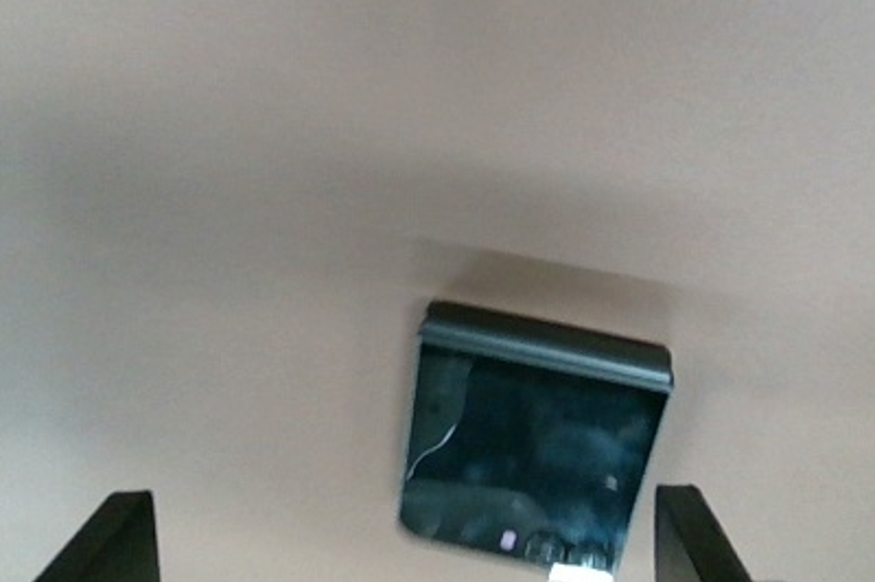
The real-world width of the phone is close to 7 cm.
